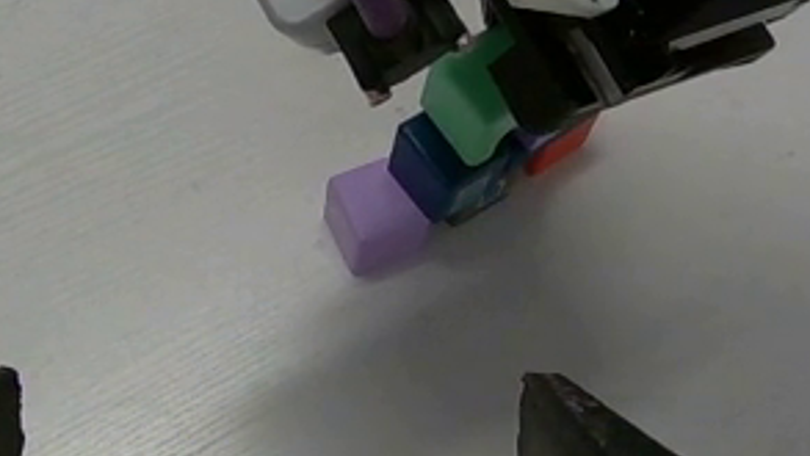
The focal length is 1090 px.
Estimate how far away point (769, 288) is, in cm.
42.5
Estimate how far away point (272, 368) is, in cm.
40.3
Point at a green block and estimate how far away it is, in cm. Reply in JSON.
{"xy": [463, 98], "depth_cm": 34.9}
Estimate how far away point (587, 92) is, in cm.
24.5
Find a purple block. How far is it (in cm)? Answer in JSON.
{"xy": [374, 222], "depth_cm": 39.5}
